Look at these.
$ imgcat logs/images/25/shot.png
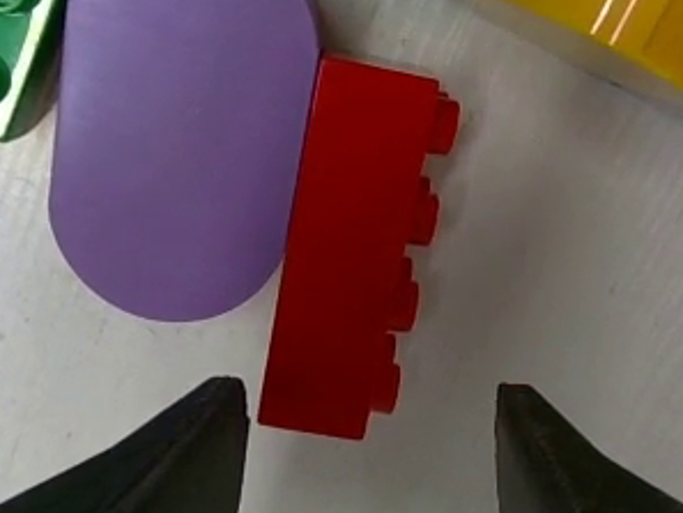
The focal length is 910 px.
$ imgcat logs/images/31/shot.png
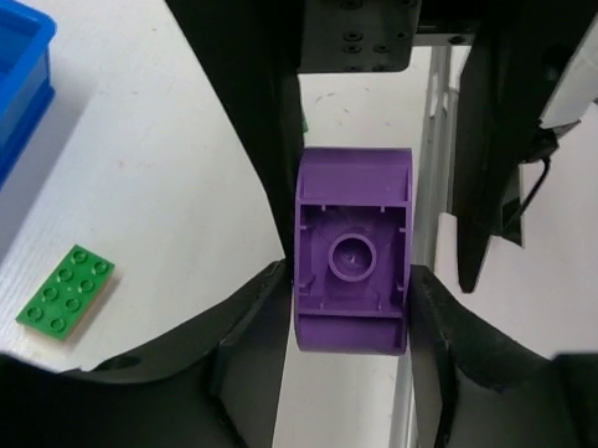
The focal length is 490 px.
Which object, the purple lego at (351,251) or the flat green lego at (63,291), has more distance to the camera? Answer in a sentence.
I'd go with the flat green lego.
